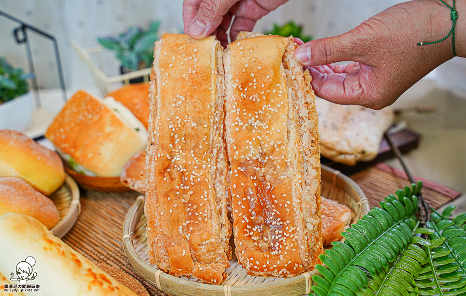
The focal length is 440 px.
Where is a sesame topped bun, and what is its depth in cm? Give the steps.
Location: (96, 135)
Endpoints: (50, 125), (144, 146)
Span in the image = √((144 − 50)² + (146 − 125)²) = 96 px
Real span ≈ 13.0 cm
Depth = focal length × real span / span in the image = 440 × 13.0 / 96 = 59.6 cm
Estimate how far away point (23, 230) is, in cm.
42.2
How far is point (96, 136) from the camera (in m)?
0.59
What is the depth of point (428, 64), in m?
0.42
